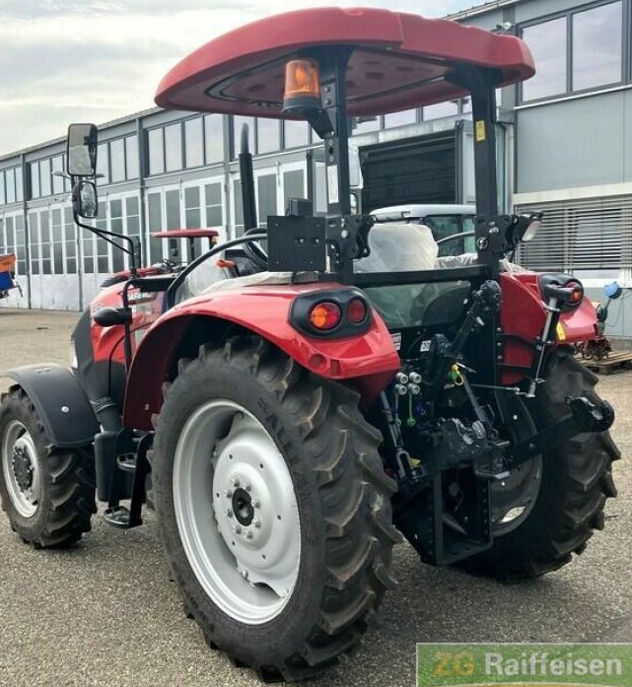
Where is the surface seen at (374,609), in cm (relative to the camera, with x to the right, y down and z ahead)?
(18, 84, 260)

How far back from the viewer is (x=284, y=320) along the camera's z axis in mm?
2588

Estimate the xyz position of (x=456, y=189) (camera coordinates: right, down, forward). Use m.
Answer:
(2.45, -2.69, 14.36)

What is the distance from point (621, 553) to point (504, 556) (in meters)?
0.77

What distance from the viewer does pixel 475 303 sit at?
3.18 metres

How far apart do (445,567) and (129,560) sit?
1506mm

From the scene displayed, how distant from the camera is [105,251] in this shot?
2717 centimetres

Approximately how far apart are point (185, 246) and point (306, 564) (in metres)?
19.6

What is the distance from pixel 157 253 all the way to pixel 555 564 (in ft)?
69.4

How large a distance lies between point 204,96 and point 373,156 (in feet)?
37.7

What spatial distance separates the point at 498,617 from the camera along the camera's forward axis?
3.28m

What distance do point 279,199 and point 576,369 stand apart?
668 inches

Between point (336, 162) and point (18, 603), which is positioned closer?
point (336, 162)

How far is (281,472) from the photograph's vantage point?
2.77 meters

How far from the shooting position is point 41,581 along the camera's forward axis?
3.73 m

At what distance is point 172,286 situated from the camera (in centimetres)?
367

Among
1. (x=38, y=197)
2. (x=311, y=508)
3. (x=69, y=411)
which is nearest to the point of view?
(x=311, y=508)

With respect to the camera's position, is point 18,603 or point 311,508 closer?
point 311,508

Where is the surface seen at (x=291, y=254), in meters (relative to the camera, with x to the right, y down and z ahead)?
(-0.08, -0.29, 2.71)

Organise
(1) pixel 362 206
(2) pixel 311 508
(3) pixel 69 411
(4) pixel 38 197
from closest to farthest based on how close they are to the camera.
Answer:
(2) pixel 311 508
(1) pixel 362 206
(3) pixel 69 411
(4) pixel 38 197

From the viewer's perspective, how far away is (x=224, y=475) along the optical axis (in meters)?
3.01

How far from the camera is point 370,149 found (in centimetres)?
1422

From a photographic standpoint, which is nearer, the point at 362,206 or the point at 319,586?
the point at 319,586
